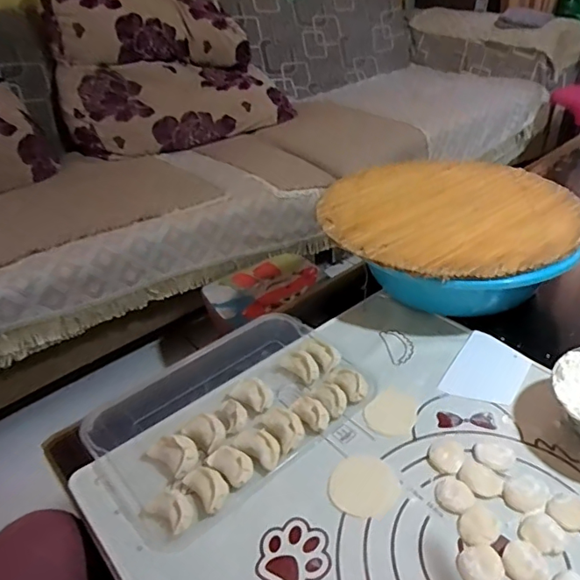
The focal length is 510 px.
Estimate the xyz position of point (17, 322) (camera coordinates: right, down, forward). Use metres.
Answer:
(-0.536, 0.064, 1.039)

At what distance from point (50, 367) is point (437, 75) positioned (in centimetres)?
198.1

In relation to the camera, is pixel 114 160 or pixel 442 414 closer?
pixel 442 414

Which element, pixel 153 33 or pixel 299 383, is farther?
pixel 153 33

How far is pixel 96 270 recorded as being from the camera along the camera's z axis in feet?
3.67

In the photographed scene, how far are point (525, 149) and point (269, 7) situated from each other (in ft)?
4.05

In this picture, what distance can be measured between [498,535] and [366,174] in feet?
2.14

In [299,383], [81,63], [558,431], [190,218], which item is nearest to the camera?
[558,431]

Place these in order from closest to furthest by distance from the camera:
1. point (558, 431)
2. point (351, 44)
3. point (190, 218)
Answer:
point (558, 431)
point (190, 218)
point (351, 44)

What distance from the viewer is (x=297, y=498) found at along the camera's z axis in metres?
0.53

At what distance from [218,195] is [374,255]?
0.72m

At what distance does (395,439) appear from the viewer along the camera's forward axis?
23.22 inches

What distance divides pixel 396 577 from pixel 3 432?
45.69 inches

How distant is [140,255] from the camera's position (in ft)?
3.86

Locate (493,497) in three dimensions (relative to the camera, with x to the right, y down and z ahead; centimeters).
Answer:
(20.6, 20.8, 51.1)

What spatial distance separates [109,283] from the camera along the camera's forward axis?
1146 mm

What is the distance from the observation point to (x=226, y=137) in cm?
170.7

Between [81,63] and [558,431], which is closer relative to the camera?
[558,431]

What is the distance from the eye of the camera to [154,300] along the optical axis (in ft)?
4.08

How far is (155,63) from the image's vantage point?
154.7cm

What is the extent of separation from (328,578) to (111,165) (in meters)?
1.46

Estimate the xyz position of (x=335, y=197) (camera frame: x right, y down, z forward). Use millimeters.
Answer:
(79, -158, 866)

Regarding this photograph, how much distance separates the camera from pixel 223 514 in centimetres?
52.1
